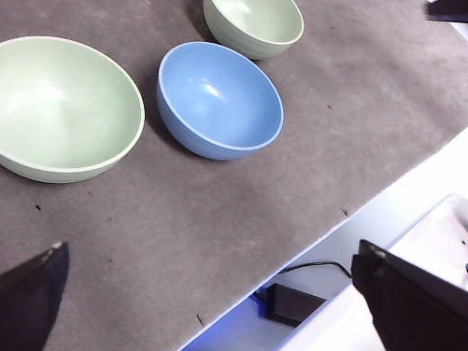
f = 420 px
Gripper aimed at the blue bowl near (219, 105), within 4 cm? Yes.
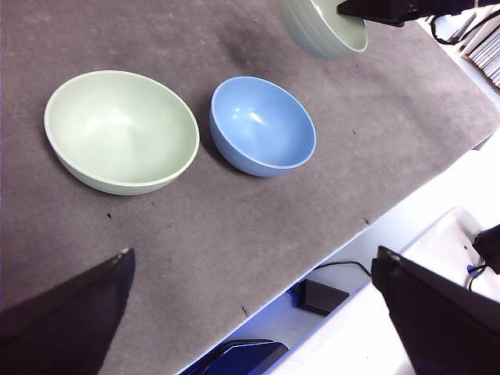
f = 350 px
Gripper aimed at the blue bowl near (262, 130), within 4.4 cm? Yes.
